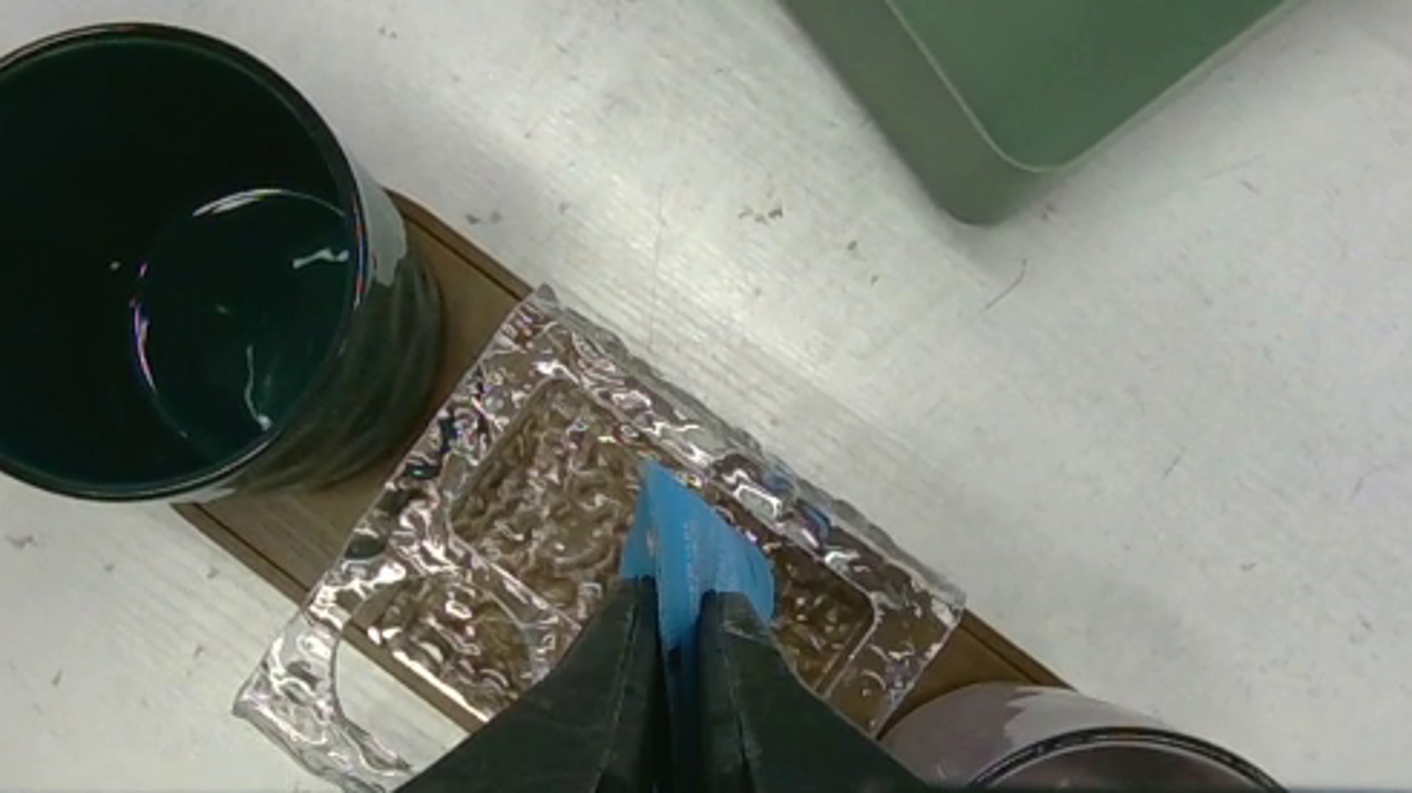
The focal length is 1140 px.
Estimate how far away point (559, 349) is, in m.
0.208
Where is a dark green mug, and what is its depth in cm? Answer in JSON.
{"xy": [159, 291], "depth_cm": 28.3}
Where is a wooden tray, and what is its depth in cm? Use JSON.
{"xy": [286, 535], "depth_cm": 29.0}
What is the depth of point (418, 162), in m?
0.320
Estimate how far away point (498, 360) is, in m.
0.208
